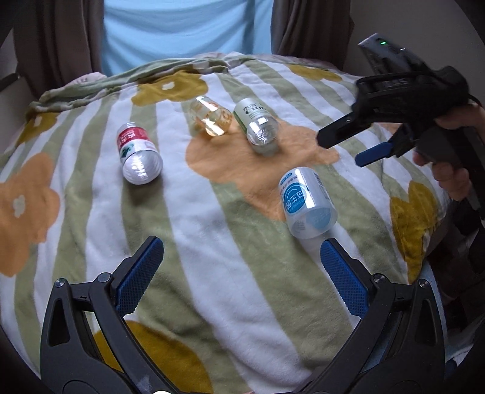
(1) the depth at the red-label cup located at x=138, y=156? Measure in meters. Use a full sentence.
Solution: The camera sees the red-label cup located at x=138, y=156 at a depth of 0.250 m.
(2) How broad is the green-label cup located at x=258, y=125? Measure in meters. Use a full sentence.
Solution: The green-label cup located at x=258, y=125 is approximately 0.062 m in width.
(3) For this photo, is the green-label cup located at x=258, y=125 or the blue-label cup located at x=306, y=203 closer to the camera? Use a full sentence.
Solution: Of the green-label cup located at x=258, y=125 and the blue-label cup located at x=306, y=203, the shallower in depth is the blue-label cup.
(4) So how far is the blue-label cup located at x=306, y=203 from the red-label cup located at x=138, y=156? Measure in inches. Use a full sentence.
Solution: The real-world distance between the blue-label cup located at x=306, y=203 and the red-label cup located at x=138, y=156 is approximately 9.6 in.
